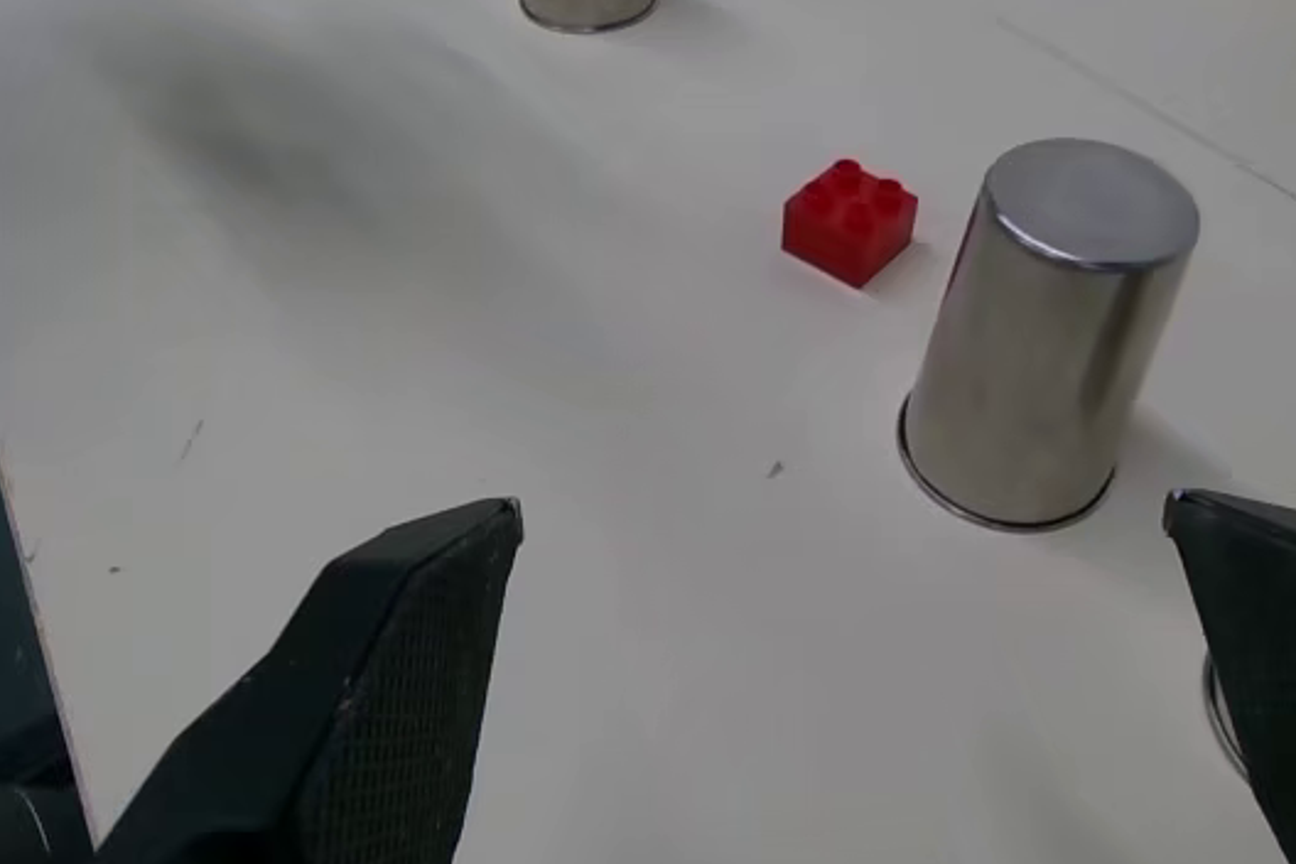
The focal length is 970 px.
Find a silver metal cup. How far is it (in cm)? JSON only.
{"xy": [1081, 241], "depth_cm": 19.6}
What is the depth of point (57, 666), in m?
0.21
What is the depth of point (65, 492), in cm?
24.2
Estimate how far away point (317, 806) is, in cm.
5.8
